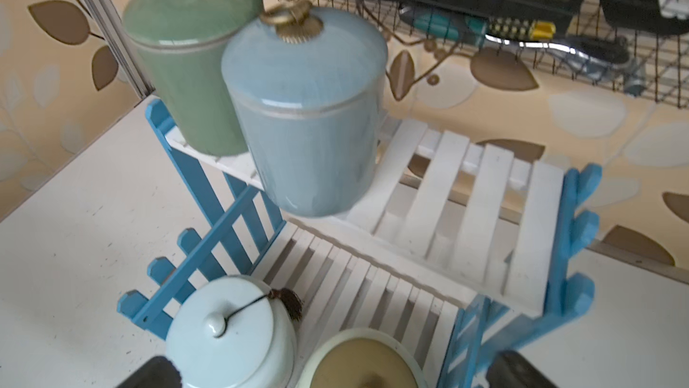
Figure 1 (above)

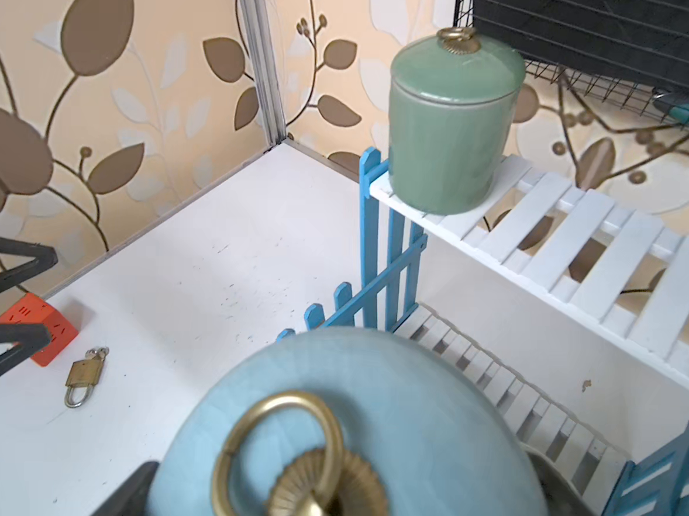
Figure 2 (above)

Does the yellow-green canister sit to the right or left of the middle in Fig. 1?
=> left
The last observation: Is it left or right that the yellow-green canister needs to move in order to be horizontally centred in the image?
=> left
